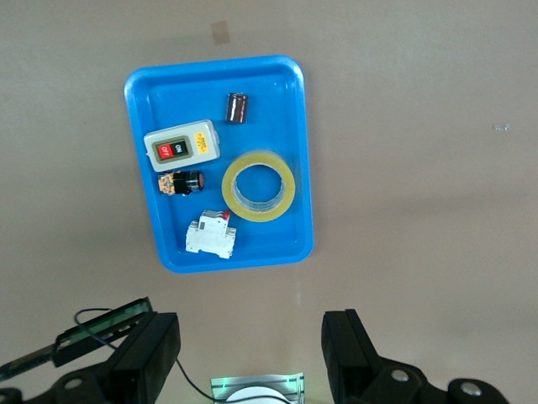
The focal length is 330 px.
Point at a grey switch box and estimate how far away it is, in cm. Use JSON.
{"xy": [181, 146], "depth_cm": 47.4}
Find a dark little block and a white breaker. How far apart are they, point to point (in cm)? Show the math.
Dark little block: at (238, 108), depth ≈ 49.0 cm
White breaker: at (211, 236), depth ≈ 53.7 cm
Gap across the image ≈ 20.4 cm
Depth gap = 53.7 - 49.0 = 4.7 cm
Straight-line distance = √(gap across the image² + depth gap²) = √(20.4² + 4.7²) = 20.9 cm
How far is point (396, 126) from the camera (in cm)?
53.2
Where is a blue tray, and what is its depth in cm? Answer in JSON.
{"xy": [269, 91], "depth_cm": 50.7}
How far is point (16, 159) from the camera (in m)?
0.524
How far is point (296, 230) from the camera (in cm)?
57.5
